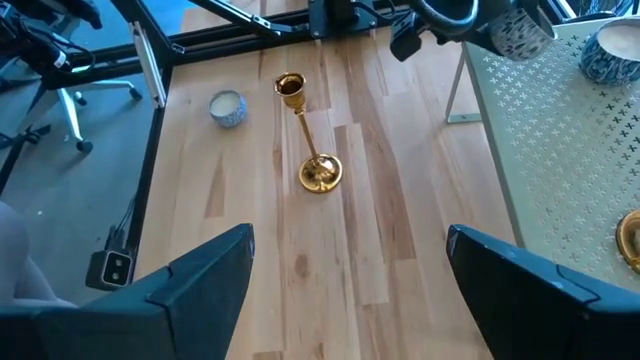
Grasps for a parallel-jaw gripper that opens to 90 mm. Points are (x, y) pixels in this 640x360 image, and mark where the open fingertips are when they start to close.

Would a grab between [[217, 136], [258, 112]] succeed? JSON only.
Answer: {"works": false, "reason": "slips"}

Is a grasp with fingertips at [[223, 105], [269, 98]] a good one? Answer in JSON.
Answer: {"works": false, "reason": "finger_hits_object"}

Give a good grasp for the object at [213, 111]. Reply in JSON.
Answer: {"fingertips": [[210, 125], [251, 101]]}

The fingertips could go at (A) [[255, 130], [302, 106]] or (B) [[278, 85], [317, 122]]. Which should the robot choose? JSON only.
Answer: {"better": "B", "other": "finger_hits_object"}

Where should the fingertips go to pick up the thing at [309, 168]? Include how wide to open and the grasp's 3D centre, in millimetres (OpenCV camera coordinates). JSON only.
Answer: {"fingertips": [[274, 113], [317, 91]], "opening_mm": 54, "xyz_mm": [-34, -87, 361]}

